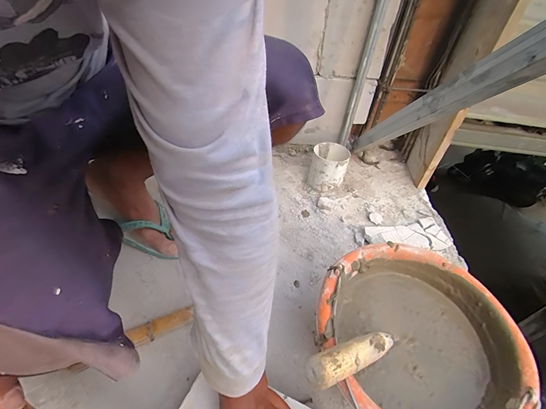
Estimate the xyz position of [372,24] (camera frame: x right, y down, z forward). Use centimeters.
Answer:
(21.2, -38.1, 60.9)

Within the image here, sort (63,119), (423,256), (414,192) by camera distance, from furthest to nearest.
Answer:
(414,192) → (423,256) → (63,119)

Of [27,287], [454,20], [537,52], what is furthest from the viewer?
[454,20]

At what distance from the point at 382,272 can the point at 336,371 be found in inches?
8.54

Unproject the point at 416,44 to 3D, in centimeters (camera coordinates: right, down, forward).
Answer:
(36.7, -41.1, 73.5)

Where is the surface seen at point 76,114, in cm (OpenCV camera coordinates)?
(-22.9, -10.5, 33.5)

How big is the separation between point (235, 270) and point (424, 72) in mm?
750

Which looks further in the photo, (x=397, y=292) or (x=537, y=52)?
(x=397, y=292)

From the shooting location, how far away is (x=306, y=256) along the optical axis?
2.011ft

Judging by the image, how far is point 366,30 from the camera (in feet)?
2.044

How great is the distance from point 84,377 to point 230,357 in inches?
12.31

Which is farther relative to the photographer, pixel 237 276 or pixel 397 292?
pixel 397 292

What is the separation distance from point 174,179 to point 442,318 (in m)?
0.425

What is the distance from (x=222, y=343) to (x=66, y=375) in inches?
13.29

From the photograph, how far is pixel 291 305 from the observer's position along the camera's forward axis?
53.5 cm

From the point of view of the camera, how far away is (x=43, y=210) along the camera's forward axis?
0.736 ft

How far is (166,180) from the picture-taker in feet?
0.663

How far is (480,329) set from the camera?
0.395m

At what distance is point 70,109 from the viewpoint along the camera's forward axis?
33.2 cm

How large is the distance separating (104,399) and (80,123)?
1.276 feet

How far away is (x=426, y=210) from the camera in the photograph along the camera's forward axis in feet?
2.381

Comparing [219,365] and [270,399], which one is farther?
[270,399]

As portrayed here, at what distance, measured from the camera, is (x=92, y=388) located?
16.76 inches
